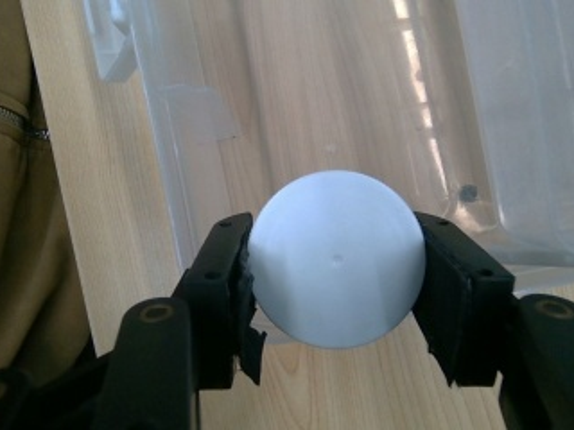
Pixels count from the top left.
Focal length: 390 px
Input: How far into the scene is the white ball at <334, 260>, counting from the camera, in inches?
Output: 3.3 in or so.
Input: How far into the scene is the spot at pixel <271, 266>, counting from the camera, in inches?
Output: 3.4 in or so.
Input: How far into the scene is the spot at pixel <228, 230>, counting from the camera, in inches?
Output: 3.7 in or so.
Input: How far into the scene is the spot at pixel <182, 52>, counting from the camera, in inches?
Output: 9.5 in or so.
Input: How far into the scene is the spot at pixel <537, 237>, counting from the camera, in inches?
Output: 9.6 in or so.
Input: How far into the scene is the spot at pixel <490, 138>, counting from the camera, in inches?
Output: 9.5 in or so.
